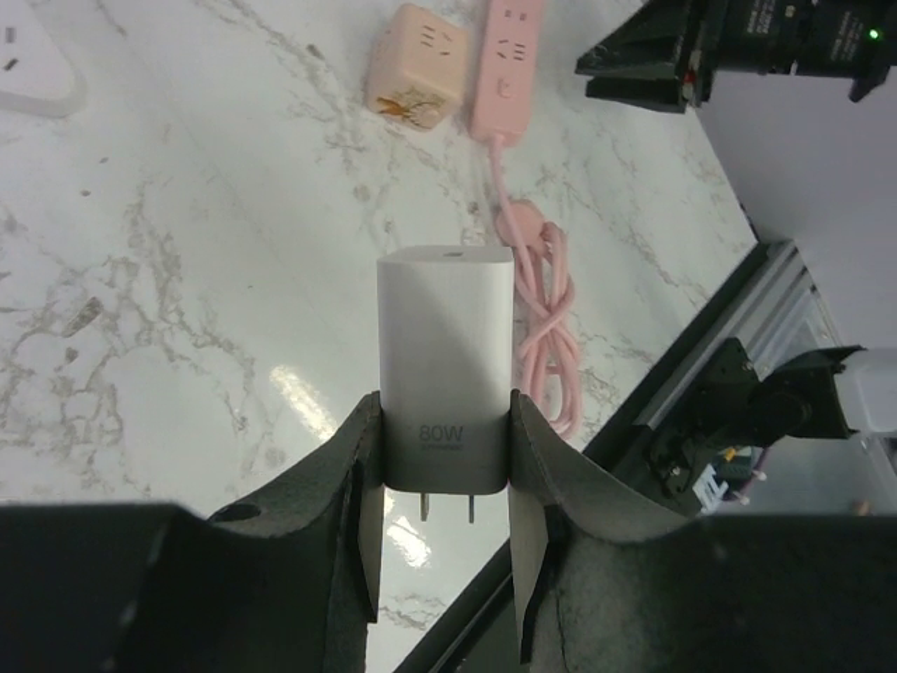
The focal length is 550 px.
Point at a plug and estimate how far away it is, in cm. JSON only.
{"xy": [418, 62], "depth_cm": 37.0}
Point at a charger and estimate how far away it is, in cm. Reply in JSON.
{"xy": [443, 295], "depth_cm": 12.1}
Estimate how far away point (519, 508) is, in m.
0.125
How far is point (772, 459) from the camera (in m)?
0.629
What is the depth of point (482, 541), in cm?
42.0
